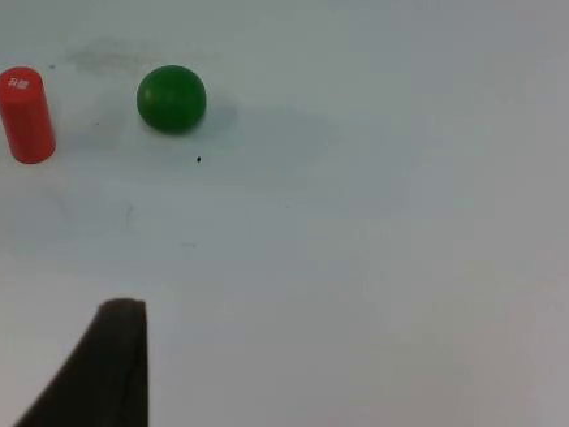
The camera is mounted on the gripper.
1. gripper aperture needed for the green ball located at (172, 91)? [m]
Approx. 0.043 meters.
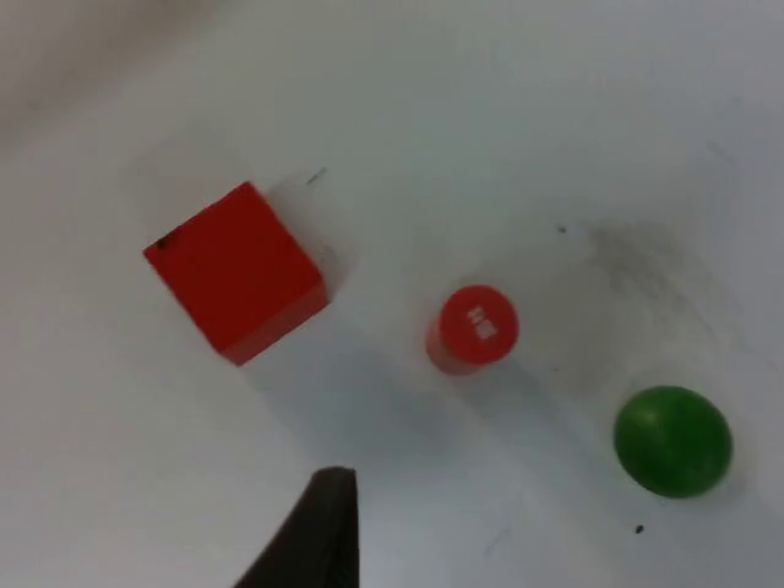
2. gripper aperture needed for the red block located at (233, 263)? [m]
Approx. 0.046 meters.
